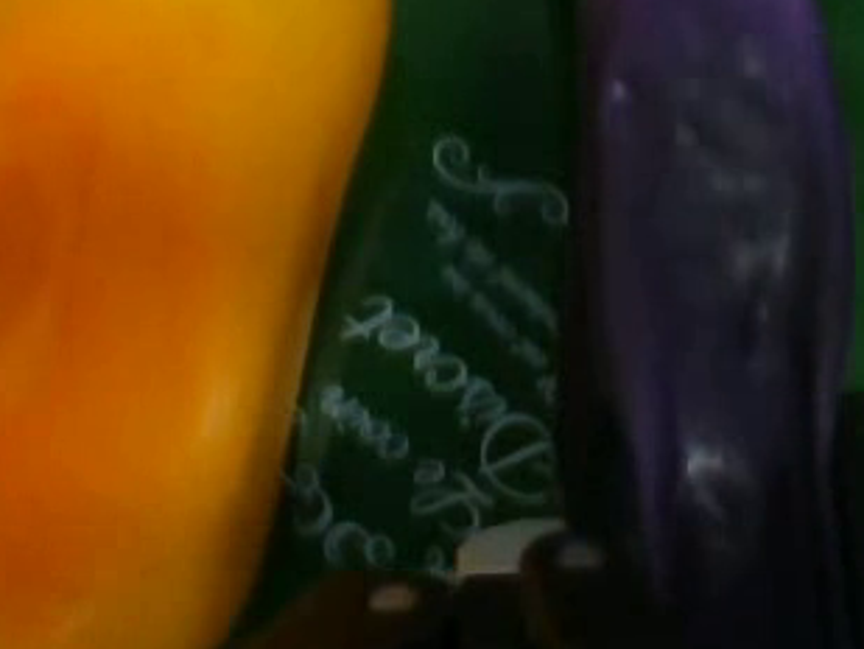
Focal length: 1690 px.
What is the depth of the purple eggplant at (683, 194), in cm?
17.5
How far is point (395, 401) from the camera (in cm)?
24.3
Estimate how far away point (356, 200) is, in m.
0.24
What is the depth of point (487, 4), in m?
0.25
